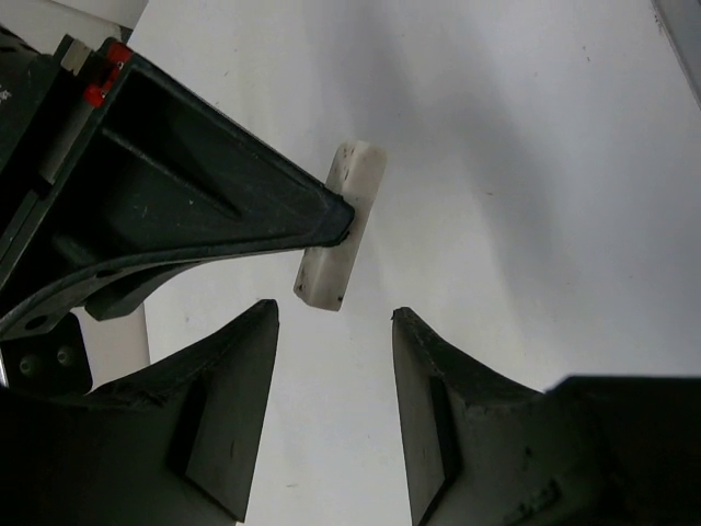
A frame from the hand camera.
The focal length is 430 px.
How far is the spot at <571, 224> from me, looking through this camera in centimeters? Number only.
Answer:
23.8
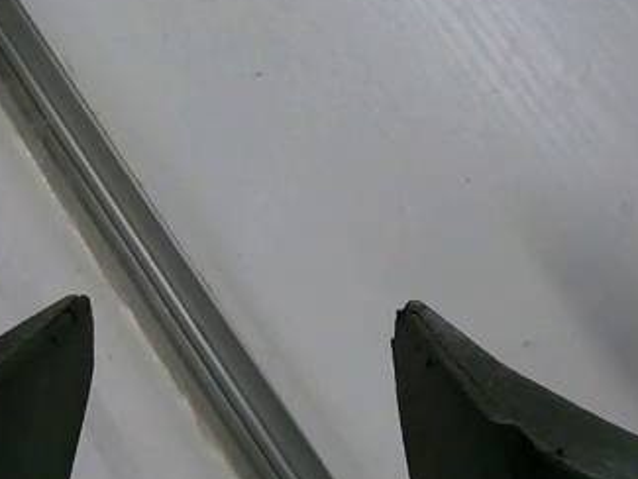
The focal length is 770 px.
How far is the spot at <144, 189> from me, looking through this camera in centimeters? Number only.
Answer:
39.0
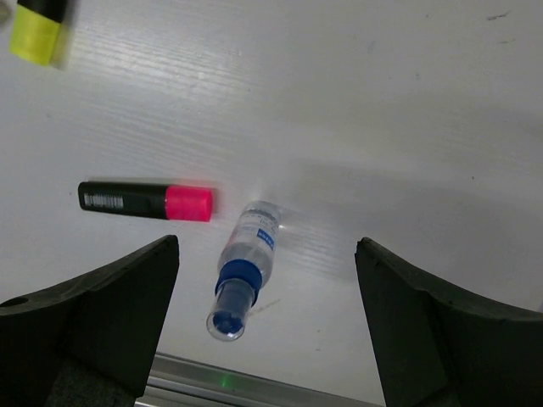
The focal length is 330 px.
How far is the spot at <293, 192> from me, looking through this camera in centimeters? Number only.
Answer:
25.6
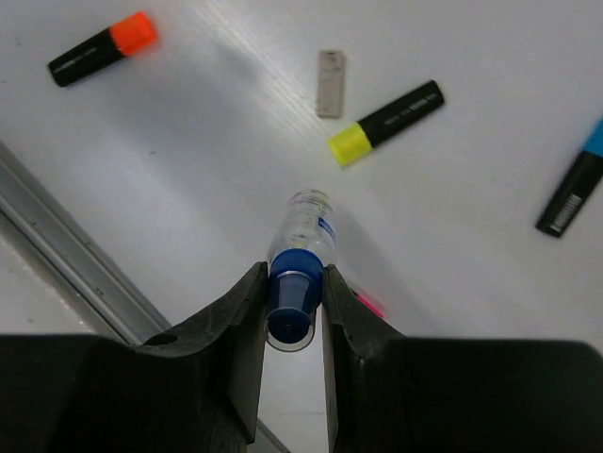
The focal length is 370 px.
How far is the spot at <289, 365> from me, looking through this camera in centimeters? Number only.
Answer:
36.9
